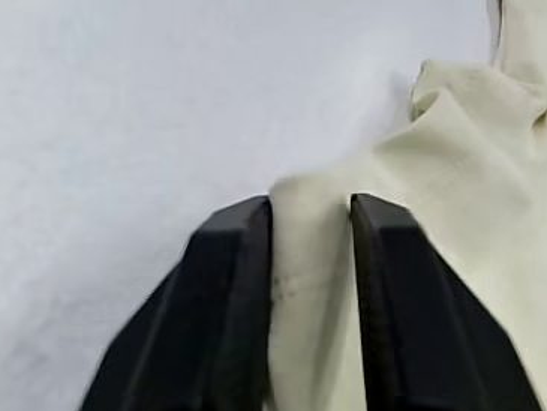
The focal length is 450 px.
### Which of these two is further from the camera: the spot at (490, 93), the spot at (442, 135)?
the spot at (490, 93)

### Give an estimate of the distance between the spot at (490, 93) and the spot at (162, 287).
5.5 inches

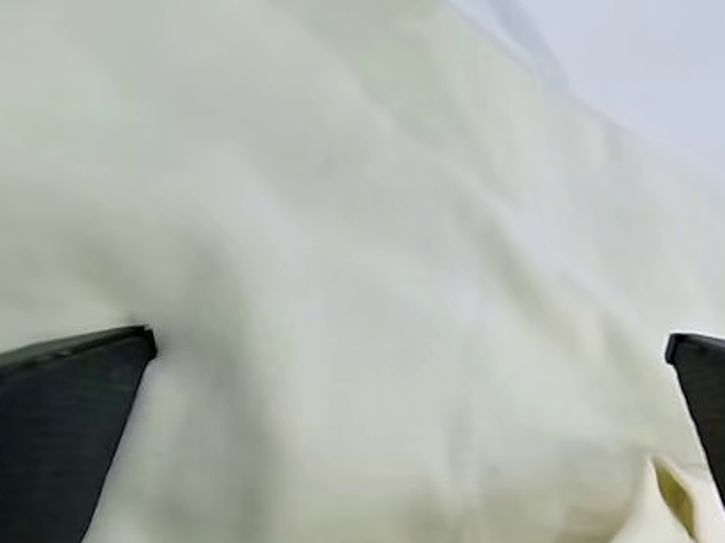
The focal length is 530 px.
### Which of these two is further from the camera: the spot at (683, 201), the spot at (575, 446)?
the spot at (683, 201)

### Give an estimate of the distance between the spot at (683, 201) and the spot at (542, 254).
4.9 inches

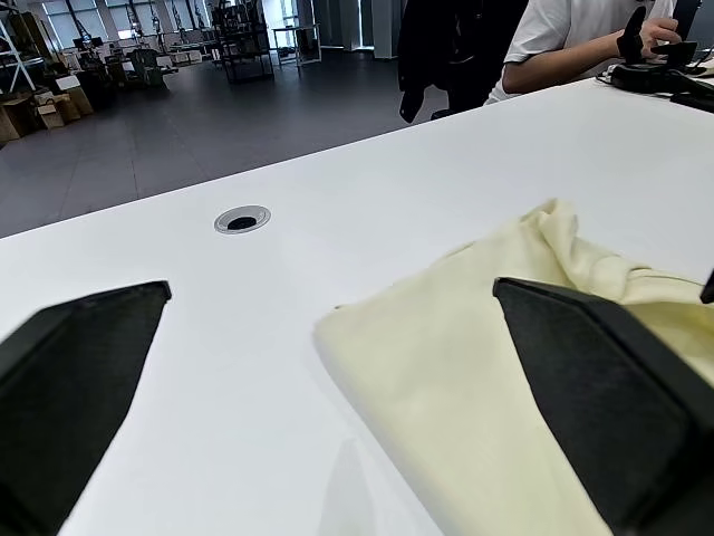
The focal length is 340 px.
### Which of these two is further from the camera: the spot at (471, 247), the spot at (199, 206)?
the spot at (199, 206)

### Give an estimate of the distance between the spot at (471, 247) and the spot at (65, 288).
14.5 inches

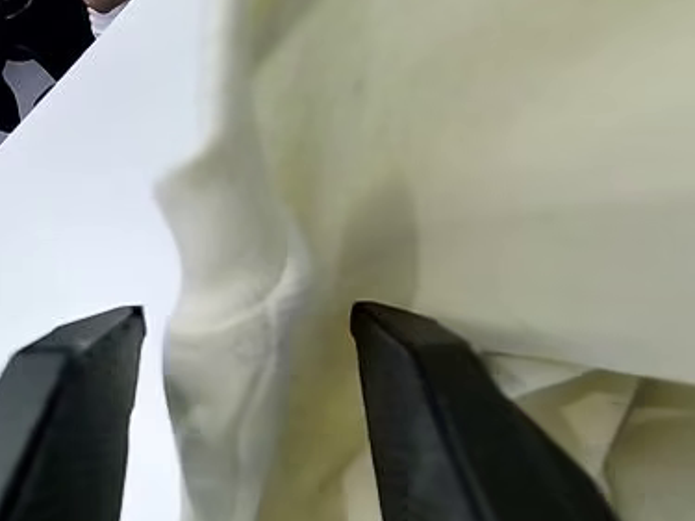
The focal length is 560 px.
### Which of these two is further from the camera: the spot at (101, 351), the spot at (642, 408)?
the spot at (642, 408)

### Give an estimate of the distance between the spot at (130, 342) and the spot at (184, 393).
0.5 inches

